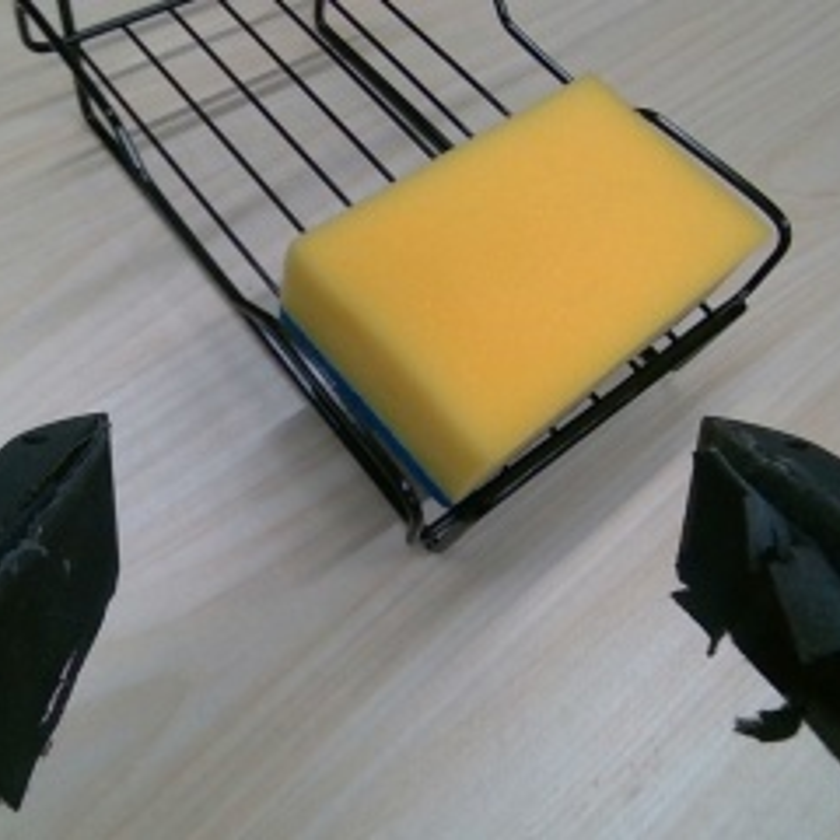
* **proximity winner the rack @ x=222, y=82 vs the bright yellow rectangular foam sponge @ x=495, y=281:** the bright yellow rectangular foam sponge
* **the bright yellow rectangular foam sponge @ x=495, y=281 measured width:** 7 centimeters
